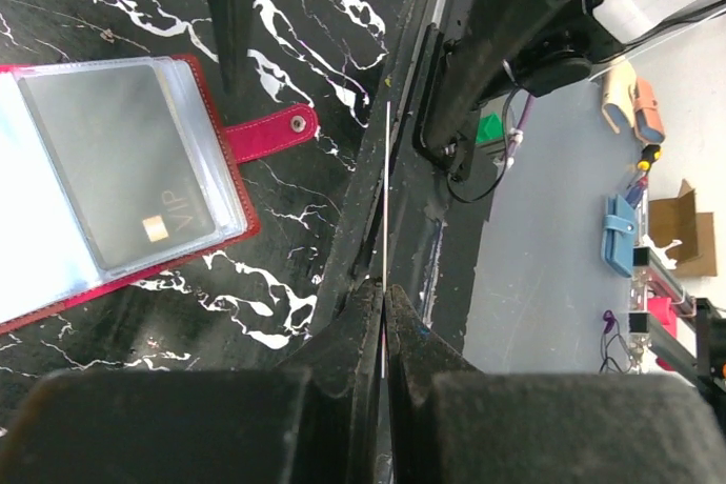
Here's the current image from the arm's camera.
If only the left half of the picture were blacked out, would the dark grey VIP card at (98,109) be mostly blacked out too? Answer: Yes
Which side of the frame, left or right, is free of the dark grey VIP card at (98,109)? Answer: Right
